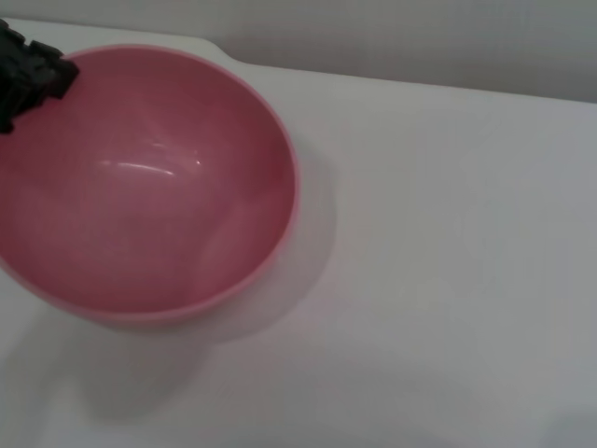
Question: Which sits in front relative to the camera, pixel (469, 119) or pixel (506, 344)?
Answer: Weighing pixel (469, 119) against pixel (506, 344) for camera distance, the nearer is pixel (506, 344).

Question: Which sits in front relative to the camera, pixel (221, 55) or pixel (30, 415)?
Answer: Weighing pixel (221, 55) against pixel (30, 415) for camera distance, the nearer is pixel (30, 415).

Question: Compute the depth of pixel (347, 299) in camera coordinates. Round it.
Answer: The z-distance from the camera to pixel (347, 299) is 0.30 m.

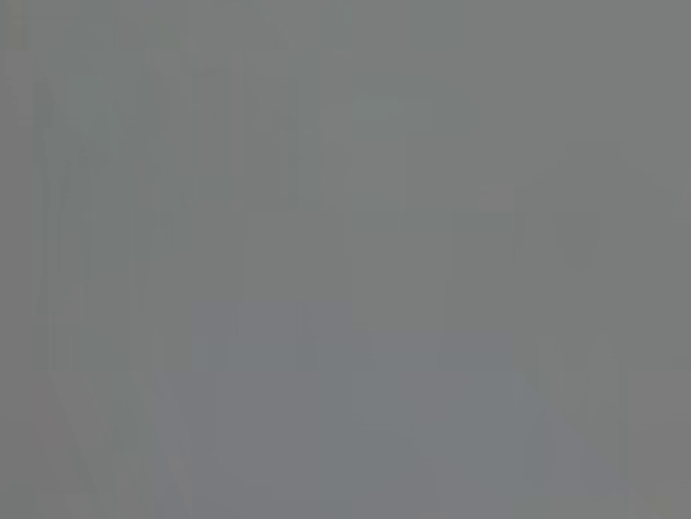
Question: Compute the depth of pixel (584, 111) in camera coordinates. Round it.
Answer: The z-distance from the camera to pixel (584, 111) is 0.33 m.

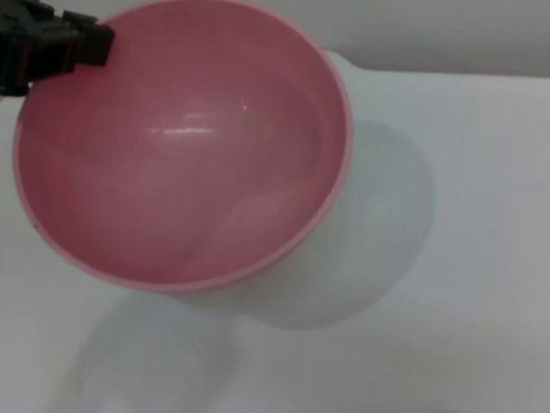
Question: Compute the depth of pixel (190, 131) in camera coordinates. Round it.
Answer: The z-distance from the camera to pixel (190, 131) is 0.29 m.

